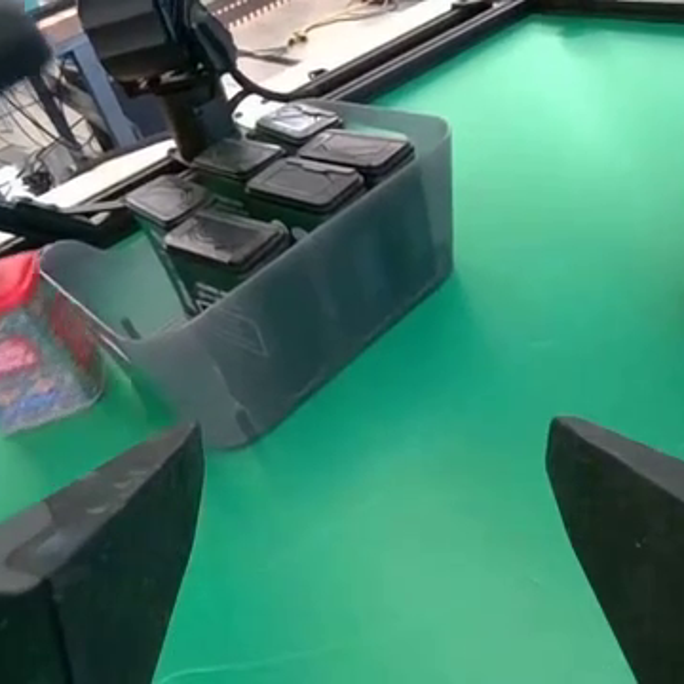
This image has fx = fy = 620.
- Which one is less far from the gripper tips: the stray red box at <6, 333> or the dark grey plastic tray at <238, 361>?
- Go with the dark grey plastic tray.
